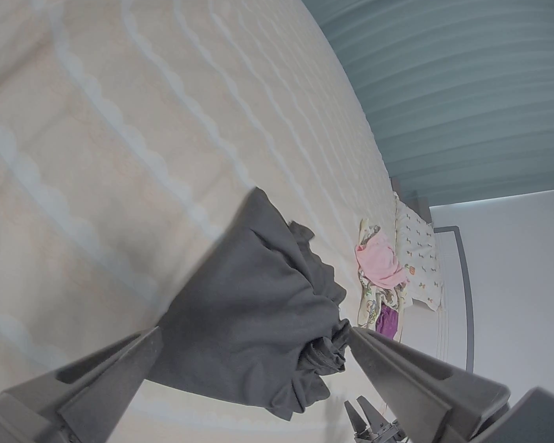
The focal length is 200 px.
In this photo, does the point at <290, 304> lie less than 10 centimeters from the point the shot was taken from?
no

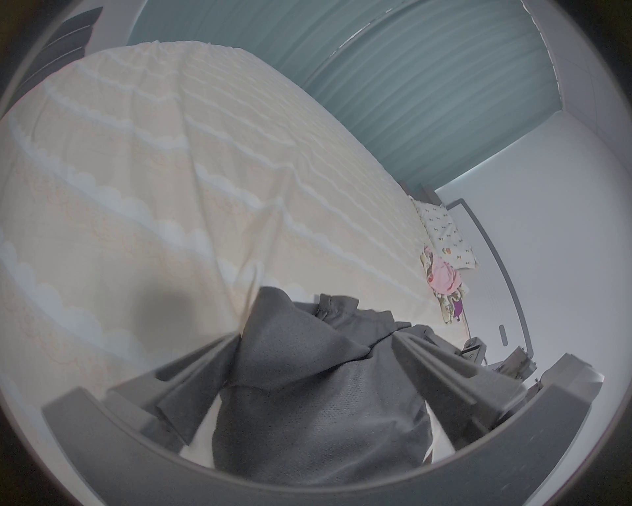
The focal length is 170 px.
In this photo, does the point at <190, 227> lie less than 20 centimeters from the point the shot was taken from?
yes

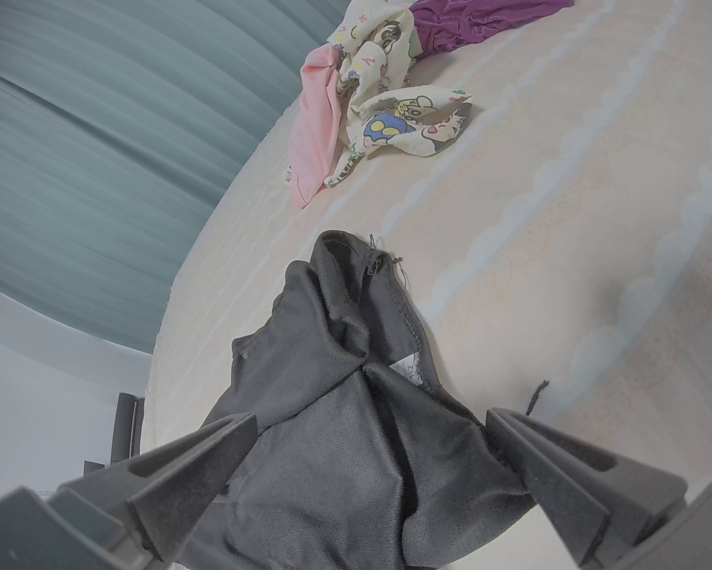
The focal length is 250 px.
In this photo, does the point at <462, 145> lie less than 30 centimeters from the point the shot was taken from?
yes

